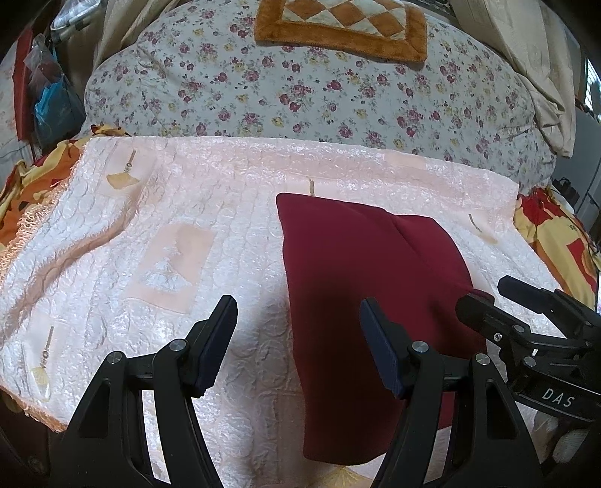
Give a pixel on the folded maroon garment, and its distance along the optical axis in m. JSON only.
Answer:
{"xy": [368, 285], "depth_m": 0.173}

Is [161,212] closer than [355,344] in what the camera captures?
No

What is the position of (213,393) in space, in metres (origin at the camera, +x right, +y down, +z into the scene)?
(-0.070, 0.123, 0.154)

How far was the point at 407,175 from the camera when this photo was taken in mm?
420

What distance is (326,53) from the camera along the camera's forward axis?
1.207 ft

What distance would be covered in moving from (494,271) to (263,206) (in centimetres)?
41.4

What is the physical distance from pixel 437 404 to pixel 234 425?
0.161 metres

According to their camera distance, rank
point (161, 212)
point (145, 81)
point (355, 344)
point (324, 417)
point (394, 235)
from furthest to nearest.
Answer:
point (145, 81) > point (161, 212) > point (394, 235) > point (355, 344) > point (324, 417)

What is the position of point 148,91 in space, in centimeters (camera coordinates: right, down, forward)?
(-37.6, -39.3, 39.2)

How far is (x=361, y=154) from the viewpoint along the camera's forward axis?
1.329 ft

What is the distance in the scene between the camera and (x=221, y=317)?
10.0cm

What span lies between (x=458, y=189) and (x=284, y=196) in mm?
414

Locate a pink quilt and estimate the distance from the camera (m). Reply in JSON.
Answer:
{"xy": [180, 233], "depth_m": 0.284}

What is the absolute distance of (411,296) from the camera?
0.541 ft

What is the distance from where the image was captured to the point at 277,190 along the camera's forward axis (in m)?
0.410

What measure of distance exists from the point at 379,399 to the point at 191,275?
0.725 feet

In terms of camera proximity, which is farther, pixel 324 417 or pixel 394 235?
pixel 394 235

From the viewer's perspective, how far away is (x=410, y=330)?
145mm

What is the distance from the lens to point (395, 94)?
0.396 metres
